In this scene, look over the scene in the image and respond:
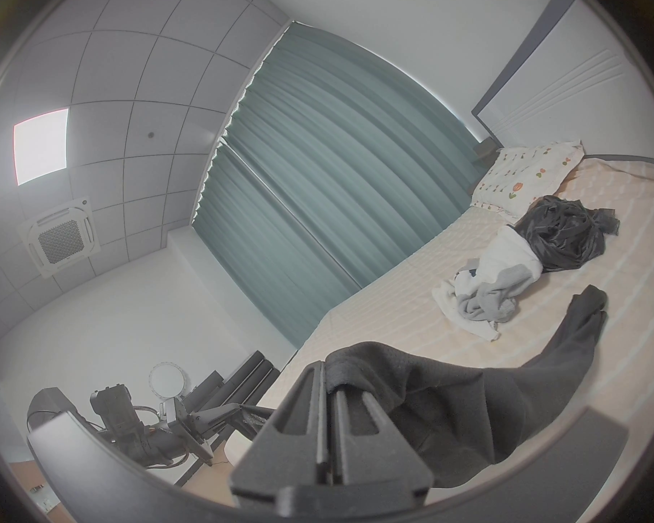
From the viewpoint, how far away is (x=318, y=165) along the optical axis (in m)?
1.68

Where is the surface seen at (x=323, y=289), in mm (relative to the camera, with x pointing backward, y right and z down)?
(-2178, -44, 330)

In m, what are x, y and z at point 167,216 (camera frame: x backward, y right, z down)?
(-2.250, -2.423, -0.701)

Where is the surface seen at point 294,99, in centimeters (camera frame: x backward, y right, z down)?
(-149.5, -31.1, -161.6)

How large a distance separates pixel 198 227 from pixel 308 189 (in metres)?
2.26

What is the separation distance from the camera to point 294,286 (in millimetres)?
2341

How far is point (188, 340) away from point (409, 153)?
11.313ft

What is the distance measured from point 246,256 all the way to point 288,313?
3.310ft

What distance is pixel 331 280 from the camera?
6.840 feet

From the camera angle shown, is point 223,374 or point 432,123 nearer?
point 432,123

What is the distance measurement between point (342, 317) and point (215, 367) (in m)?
2.18

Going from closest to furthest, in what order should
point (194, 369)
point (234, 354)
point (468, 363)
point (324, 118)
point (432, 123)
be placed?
point (468, 363)
point (432, 123)
point (324, 118)
point (194, 369)
point (234, 354)

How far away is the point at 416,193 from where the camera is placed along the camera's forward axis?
144.6cm

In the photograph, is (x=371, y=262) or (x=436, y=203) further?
(x=371, y=262)

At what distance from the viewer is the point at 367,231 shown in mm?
1734

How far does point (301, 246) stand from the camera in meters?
2.08

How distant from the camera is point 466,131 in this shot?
110.4 centimetres

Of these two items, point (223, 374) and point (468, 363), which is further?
point (223, 374)

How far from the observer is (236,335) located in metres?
2.54

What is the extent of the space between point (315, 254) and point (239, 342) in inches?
74.26

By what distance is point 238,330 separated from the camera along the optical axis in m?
2.47

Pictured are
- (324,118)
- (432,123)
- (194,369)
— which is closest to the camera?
(432,123)

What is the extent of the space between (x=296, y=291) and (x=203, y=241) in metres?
1.95
